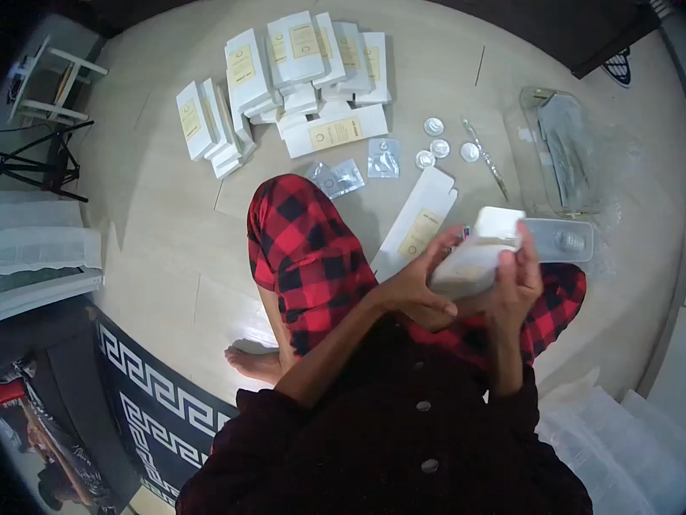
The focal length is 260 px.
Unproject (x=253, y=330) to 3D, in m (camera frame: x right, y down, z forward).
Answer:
(-0.199, 0.158, 0.541)

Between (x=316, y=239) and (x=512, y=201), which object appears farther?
(x=512, y=201)

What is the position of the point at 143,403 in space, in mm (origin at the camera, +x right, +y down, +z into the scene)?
(-747, 517, 642)

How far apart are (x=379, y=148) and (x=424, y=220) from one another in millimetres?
164

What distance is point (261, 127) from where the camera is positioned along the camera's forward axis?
19.68 inches

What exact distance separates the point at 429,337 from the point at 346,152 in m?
0.37

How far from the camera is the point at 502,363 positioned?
0.889 feet

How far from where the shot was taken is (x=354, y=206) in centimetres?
50.1

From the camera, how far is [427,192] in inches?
18.37

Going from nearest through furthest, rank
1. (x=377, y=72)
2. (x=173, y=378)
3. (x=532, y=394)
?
(x=532, y=394) → (x=377, y=72) → (x=173, y=378)

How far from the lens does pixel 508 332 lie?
0.26 meters

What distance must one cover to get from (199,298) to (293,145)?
0.41m

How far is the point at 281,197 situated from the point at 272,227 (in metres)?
0.05

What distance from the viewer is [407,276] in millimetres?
332

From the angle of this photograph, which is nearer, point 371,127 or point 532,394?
point 532,394

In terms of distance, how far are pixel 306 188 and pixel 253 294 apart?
0.26 metres

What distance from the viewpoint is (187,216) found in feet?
1.78

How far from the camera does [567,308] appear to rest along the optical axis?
1.105 ft

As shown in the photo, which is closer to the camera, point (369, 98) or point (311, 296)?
point (311, 296)

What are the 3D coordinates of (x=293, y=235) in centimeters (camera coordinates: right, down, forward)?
(-7.5, -3.3, 39.3)

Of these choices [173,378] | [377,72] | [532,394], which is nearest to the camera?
[532,394]

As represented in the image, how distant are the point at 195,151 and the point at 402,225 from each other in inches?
17.10

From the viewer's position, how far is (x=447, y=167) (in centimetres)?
45.8
